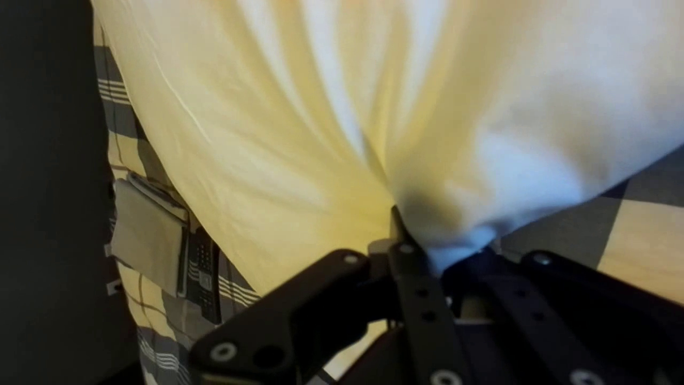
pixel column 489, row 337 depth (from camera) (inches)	3.6
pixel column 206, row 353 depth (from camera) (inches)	3.3
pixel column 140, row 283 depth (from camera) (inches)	34.2
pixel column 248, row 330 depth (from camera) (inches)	3.6
